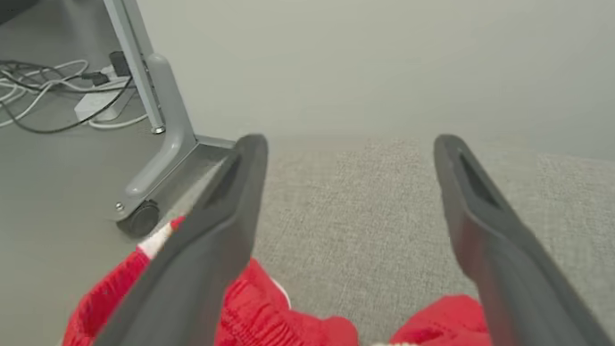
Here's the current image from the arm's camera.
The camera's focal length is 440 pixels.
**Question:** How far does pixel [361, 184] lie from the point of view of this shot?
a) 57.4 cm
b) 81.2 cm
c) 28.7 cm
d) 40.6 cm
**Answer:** c)

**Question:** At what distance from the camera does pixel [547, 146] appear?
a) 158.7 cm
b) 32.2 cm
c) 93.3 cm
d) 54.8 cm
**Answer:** d)

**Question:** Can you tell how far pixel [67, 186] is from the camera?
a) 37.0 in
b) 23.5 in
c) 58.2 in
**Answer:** a)

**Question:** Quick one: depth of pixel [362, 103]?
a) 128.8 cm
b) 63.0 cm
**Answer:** b)

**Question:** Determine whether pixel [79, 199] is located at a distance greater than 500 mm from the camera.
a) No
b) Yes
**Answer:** b)

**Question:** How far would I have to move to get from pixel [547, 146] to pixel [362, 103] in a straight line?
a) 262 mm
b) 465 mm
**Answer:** a)

